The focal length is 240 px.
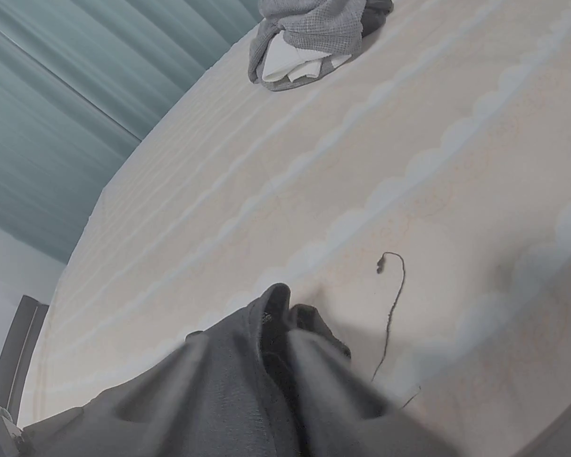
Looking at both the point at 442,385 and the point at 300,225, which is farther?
the point at 300,225

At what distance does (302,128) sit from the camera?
21.4cm

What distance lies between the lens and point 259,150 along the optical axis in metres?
0.242

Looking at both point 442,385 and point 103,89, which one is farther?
point 103,89

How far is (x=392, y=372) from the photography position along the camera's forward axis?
0.300 ft

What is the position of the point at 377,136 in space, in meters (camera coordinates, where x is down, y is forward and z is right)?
(-0.061, 0.157, 0.064)

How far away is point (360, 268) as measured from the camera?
0.123 meters

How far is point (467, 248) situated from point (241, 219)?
0.157 metres

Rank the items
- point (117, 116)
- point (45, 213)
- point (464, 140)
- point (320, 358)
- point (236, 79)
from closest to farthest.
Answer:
point (320, 358) < point (464, 140) < point (236, 79) < point (117, 116) < point (45, 213)

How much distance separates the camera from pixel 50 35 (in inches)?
26.98

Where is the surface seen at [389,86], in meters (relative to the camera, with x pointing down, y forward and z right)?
(-0.109, 0.171, 0.086)

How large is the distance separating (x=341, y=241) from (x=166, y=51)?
143.9 cm

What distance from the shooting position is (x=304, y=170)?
184 millimetres

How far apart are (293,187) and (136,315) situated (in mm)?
214

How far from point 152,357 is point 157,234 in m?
0.167

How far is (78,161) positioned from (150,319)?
1690 millimetres

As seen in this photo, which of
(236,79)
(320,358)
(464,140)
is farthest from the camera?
(236,79)

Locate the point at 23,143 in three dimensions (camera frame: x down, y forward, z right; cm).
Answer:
(-55.0, 99.1, -171.8)

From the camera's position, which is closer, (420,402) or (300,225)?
(420,402)

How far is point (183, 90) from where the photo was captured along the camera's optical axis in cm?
117.5

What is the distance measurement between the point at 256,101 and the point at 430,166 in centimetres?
27.3

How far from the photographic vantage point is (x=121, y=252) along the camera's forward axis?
361 millimetres

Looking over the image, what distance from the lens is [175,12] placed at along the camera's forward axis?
2.907 ft
